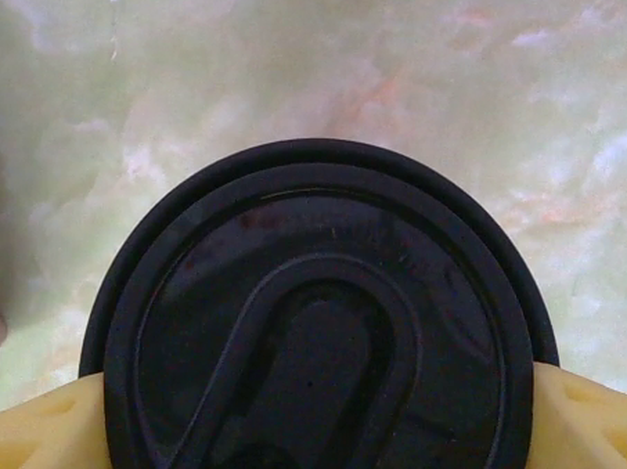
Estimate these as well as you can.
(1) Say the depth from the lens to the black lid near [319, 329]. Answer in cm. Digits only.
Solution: 8.6
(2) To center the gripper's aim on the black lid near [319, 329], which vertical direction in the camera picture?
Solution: up
